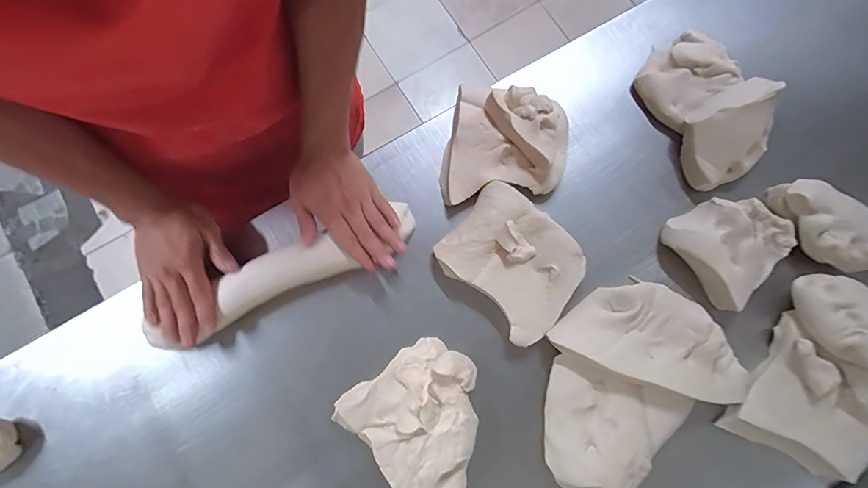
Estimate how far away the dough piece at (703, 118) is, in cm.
54.0
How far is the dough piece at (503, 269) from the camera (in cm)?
50.8
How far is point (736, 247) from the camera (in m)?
0.490
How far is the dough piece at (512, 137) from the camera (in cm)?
53.4
